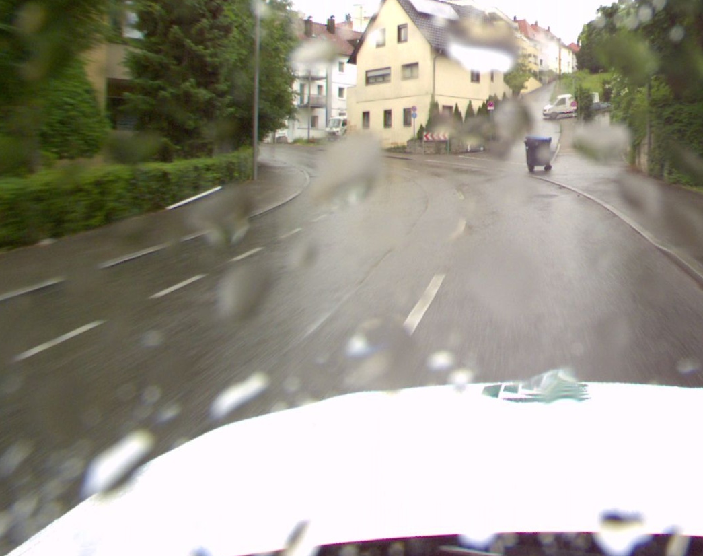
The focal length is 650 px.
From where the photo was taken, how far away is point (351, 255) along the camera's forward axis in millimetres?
9247

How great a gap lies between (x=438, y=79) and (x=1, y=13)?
35461 mm

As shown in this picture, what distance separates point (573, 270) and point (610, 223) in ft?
13.3

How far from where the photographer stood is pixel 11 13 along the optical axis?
10.6 meters

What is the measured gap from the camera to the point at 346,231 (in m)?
11.7

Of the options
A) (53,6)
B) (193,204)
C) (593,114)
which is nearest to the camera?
(53,6)

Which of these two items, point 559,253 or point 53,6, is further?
point 53,6

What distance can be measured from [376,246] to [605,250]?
330cm

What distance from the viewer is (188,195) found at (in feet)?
55.3

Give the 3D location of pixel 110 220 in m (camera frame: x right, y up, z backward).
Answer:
(-4.15, 1.14, -13.41)

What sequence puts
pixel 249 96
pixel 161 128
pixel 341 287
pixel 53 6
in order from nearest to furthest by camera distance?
pixel 341 287, pixel 53 6, pixel 161 128, pixel 249 96

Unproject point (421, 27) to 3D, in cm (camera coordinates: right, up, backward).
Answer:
(456, 1683, -4336)

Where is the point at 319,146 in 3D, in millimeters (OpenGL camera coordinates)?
(-2421, 10688, -55642)

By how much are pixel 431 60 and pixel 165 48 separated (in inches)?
1095

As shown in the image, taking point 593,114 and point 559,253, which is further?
point 593,114

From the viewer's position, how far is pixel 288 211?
1560cm

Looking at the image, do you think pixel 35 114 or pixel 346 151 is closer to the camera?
pixel 35 114

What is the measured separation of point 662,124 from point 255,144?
16.2 meters

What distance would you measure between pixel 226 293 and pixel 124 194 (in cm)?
688

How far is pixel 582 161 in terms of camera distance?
29.8 metres

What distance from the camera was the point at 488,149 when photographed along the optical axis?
134ft

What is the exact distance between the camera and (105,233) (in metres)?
12.5

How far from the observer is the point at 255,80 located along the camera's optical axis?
87.0 ft
